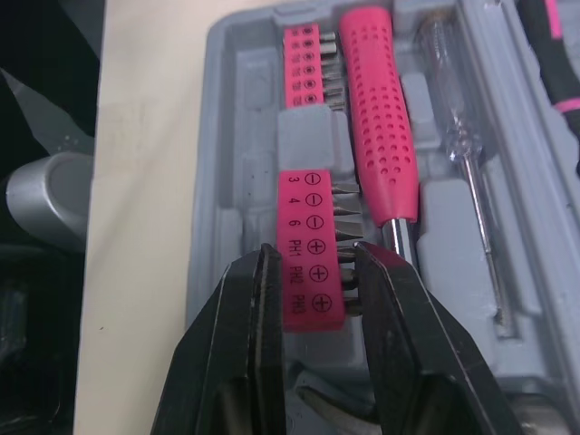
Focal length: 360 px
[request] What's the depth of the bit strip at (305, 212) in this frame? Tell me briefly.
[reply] Estimated at 123 millimetres.
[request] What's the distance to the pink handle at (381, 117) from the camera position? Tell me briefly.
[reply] About 133 millimetres.
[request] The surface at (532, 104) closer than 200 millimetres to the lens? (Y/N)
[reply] Y
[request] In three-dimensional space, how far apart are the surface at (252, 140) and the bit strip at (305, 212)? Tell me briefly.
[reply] ~50 millimetres
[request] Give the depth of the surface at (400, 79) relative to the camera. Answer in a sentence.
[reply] I'd estimate 148 millimetres.
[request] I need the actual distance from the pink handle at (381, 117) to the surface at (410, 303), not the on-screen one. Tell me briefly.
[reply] About 86 millimetres, straight-line.
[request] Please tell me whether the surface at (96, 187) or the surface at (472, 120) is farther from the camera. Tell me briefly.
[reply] Probably the surface at (96, 187).
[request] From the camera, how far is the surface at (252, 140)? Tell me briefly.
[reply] 155 millimetres or so.
